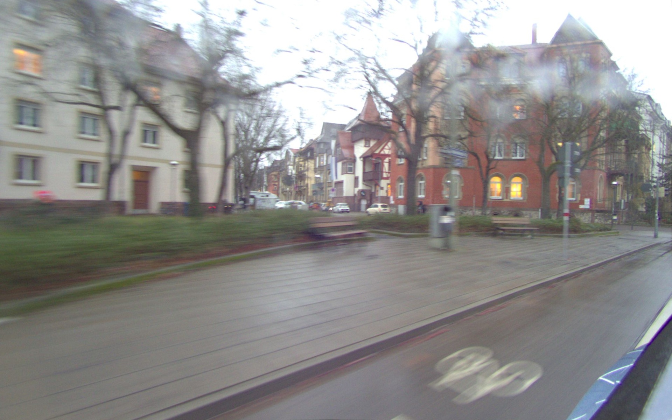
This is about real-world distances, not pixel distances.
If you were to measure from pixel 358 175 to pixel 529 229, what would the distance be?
143 ft

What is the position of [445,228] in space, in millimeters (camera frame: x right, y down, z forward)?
(3354, 631, 10224)

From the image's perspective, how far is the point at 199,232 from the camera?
7.08 metres

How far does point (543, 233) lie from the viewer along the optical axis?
15868mm

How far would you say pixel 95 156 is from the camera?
22.7 m

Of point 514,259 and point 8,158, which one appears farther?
point 8,158

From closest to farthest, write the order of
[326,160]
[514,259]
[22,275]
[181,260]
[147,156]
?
[22,275] < [181,260] < [514,259] < [147,156] < [326,160]

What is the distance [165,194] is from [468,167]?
2825cm

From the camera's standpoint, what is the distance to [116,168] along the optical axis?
20.5m

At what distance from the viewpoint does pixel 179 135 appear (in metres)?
11.9

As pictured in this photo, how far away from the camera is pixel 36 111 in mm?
16890

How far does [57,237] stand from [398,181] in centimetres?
3998

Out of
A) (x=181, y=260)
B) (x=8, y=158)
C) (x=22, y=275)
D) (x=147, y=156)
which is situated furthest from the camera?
(x=147, y=156)

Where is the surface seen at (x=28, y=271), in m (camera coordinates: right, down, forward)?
(-3.70, 0.78, 4.25)

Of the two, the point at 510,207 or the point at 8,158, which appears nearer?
the point at 8,158

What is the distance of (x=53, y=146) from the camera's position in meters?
20.9

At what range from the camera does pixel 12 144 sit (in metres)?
19.3

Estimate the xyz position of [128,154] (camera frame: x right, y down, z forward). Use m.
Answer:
(-14.14, -3.46, 24.15)

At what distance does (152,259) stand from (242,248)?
7.00 ft

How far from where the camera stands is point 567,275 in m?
7.62

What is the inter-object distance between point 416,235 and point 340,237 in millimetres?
4071

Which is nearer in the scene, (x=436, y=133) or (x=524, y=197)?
(x=436, y=133)

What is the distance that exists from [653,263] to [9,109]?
95.9 ft
